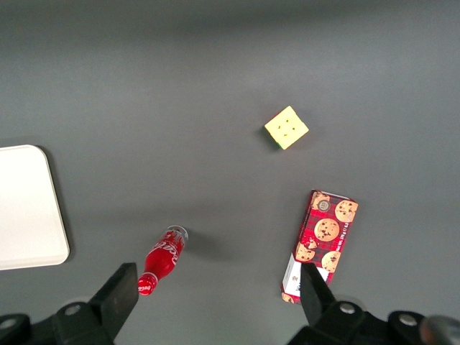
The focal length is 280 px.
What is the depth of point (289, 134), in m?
0.494
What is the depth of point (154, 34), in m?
0.521
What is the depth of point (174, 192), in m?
0.577
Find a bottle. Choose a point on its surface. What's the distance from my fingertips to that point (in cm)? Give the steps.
Where the fingertips would meet: pixel (215, 268), depth ≈ 15.5 cm
Bottle: pixel (162, 258), depth ≈ 47.8 cm
Ahead = object depth − fingertip depth = 47.8 − 15.5 = 32.3 cm
Right of the fingertips ≈ -11.3 cm
Down from the fingertips ≈ 9.5 cm
Distance = √(ahead² + right² + down²) = √(32.3² + (-11.3)² + 9.5²) = 35.5 cm
